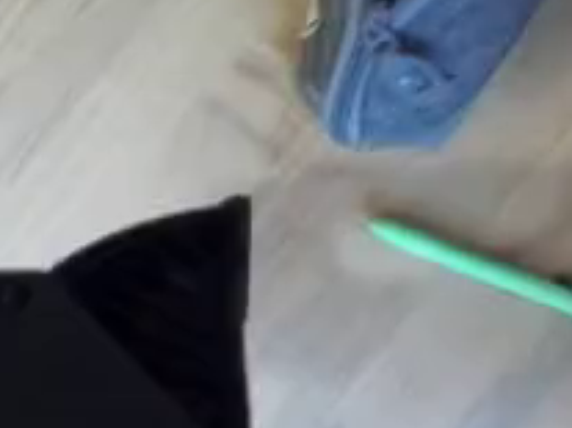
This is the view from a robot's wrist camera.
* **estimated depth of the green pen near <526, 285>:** 44.1 centimetres.
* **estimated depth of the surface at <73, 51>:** 47.8 centimetres.
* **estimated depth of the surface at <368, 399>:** 45.6 centimetres.
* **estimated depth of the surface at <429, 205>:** 45.5 centimetres.
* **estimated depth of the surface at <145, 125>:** 47.3 centimetres.
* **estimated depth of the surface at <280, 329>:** 46.2 centimetres.
